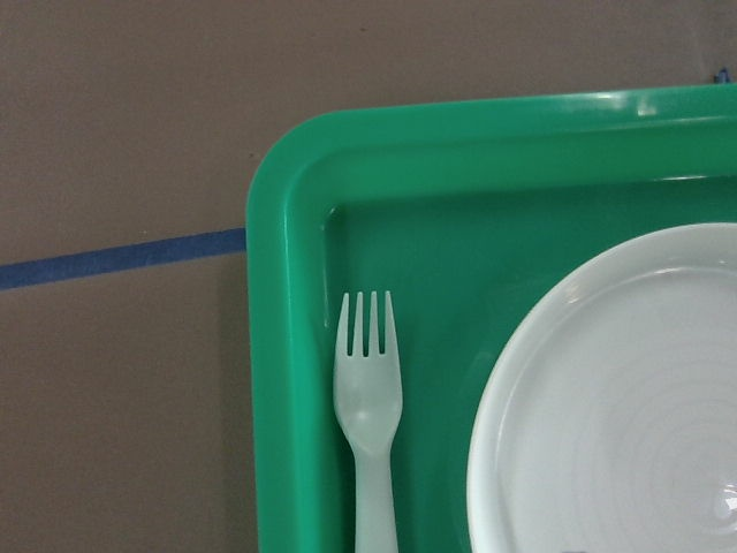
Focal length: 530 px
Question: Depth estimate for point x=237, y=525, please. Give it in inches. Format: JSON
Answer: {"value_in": 7.9}

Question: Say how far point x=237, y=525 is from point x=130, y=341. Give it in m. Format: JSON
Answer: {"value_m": 0.082}

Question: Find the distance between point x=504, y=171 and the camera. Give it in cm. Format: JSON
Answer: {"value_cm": 20.4}

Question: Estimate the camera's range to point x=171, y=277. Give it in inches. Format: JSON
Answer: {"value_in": 8.5}

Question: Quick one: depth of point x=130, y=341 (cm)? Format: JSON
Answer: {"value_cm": 21.2}

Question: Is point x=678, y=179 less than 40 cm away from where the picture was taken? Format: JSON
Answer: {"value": true}

